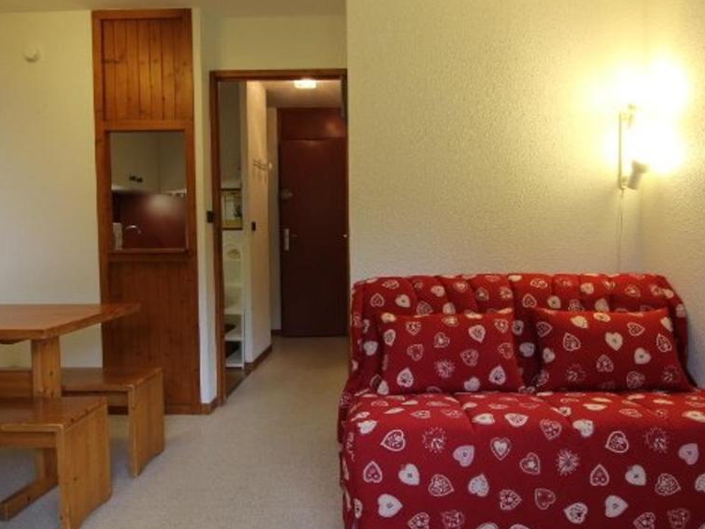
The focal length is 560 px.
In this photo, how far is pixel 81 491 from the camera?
80.0 inches

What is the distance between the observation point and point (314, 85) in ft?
15.9

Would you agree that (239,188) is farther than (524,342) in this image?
Yes

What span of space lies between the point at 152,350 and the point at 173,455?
82cm

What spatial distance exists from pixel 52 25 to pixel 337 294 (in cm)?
329

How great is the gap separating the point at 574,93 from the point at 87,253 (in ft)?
9.13

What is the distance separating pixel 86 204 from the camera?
131 inches

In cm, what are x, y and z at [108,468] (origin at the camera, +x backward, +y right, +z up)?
(-225, -96, -80)

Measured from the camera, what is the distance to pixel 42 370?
2243mm

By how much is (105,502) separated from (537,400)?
5.49ft

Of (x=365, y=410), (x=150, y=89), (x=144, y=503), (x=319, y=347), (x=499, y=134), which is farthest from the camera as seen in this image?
(x=319, y=347)

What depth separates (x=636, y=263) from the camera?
2.65 m

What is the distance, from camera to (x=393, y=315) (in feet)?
7.35

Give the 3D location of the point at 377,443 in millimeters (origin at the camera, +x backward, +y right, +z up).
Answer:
(-1661, 76, -529)

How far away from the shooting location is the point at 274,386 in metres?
3.88

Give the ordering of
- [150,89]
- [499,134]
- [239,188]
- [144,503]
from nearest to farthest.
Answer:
1. [144,503]
2. [499,134]
3. [150,89]
4. [239,188]

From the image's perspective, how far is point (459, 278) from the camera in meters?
2.45

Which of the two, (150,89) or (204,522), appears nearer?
(204,522)

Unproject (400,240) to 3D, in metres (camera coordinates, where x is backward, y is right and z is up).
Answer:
(-2.71, 0.23, 0.11)

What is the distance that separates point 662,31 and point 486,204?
3.49ft

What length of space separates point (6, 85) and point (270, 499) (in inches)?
110

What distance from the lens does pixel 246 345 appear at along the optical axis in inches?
170

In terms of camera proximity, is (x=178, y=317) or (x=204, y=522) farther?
(x=178, y=317)
